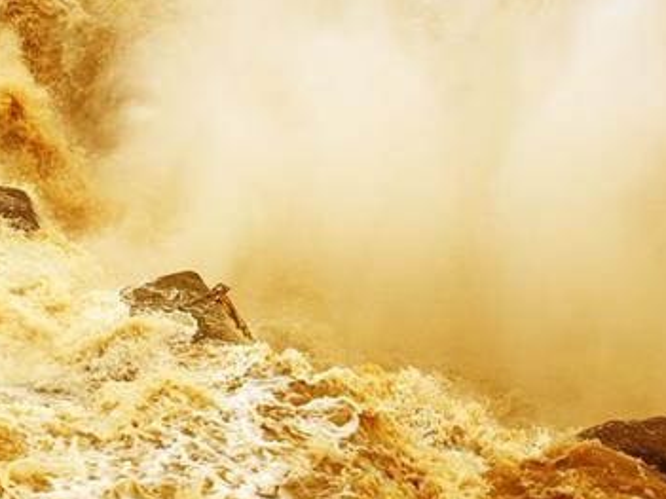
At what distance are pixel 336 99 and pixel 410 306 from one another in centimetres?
367

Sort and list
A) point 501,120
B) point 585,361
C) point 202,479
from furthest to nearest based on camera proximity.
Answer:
1. point 501,120
2. point 585,361
3. point 202,479

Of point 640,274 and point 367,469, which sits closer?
point 367,469

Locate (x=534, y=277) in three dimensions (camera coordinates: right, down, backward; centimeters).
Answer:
(247, 35, -1255)

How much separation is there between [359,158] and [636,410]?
5023mm

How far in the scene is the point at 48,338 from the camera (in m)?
7.94

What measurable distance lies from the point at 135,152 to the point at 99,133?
752mm

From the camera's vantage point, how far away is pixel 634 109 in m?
13.5

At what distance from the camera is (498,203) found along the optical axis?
43.5 feet

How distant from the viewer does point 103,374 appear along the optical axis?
290 inches

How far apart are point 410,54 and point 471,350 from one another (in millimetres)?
5240

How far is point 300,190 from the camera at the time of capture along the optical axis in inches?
535

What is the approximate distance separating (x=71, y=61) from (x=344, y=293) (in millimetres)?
5853

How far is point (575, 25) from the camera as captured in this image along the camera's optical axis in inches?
583

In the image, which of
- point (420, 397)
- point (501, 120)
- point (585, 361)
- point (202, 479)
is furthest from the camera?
point (501, 120)

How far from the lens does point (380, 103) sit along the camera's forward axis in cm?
1442

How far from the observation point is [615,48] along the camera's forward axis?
1417 cm

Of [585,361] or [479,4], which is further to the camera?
[479,4]

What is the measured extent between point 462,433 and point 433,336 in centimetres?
448

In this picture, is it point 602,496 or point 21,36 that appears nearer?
point 602,496

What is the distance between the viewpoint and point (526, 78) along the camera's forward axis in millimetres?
14453

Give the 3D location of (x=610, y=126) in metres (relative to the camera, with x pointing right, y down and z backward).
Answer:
(3.66, -1.64, -13.48)

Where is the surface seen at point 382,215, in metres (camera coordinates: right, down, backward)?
(0.64, -0.46, -13.33)
